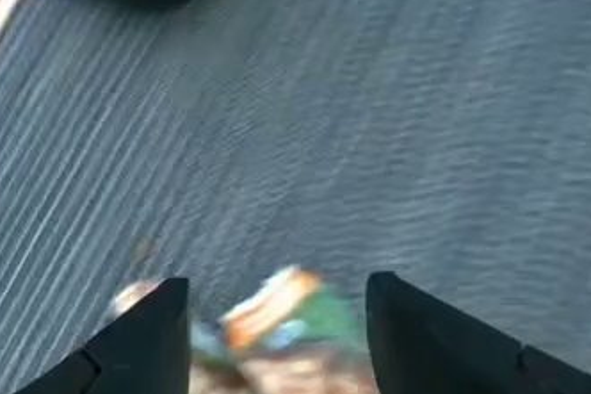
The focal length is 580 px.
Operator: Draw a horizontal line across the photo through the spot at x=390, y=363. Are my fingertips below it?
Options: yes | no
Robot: no
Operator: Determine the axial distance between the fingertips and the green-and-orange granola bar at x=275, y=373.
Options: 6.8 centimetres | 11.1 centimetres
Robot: 6.8 centimetres
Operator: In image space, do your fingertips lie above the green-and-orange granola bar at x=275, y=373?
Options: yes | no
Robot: yes
